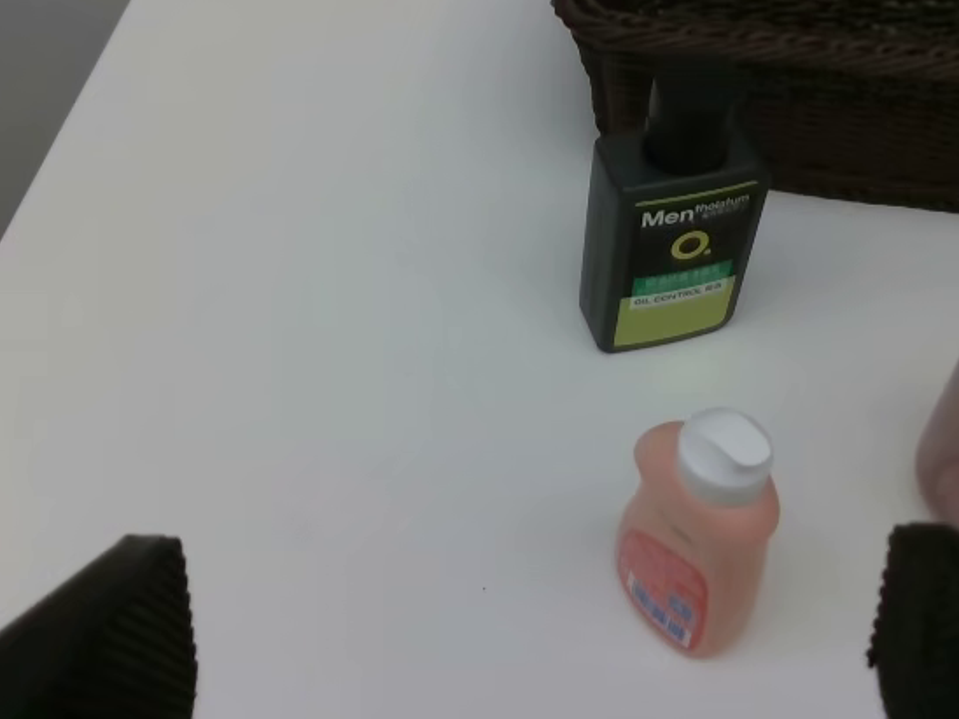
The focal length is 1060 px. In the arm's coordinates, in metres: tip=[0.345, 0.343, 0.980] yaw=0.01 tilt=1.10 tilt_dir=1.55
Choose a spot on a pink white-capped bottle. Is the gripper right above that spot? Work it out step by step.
Pink white-capped bottle: pixel (697, 543)
Spot straight below the gripper: below the image
Gap right in the image ≈ 0.080 m
Gap up in the image ≈ 0.123 m
Image right, in the arm's axes = (cos(yaw), sin(yaw)) = (cos(0.01), sin(0.01)) = (1.000, 0.010)
Image up, in the arm's axes = (-sin(yaw), cos(yaw)) = (-0.010, 1.000)
Move = gap right × image right + gap up × image up = 0.080 × (1.000, 0.010) + 0.123 × (-0.010, 1.000) = (0.079, 0.124) m
New position = tip + move = (0.345, 0.343) + (0.079, 0.124) = (0.424, 0.467) m
Distance to move = √(0.079² + 0.124²) = 0.147 m
Lined up (within 0.02 m)? 0.147 ≥ 0.02, so no
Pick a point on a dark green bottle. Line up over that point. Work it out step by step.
Dark green bottle: pixel (671, 247)
Spot straight below the gripper: below the image
Gap right in the image ≈ 0.088 m
Gap up in the image ≈ 0.270 m
Image right, in the arm's axes = (cos(yaw), sin(yaw)) = (cos(0.01), sin(0.01)) = (1.000, 0.010)
Image up, in the arm's axes = (-sin(yaw), cos(yaw)) = (-0.010, 1.000)
Move = gap right × image right + gap up × image up = 0.088 × (1.000, 0.010) + 0.270 × (-0.010, 1.000) = (0.085, 0.271) m
New position = tip + move = (0.345, 0.343) + (0.085, 0.271) = (0.430, 0.614) m
Distance to move = √(0.085² + 0.271²) = 0.284 m
Lined up to begin with (within 0.02 m)? 0.284 ≥ 0.02, so no
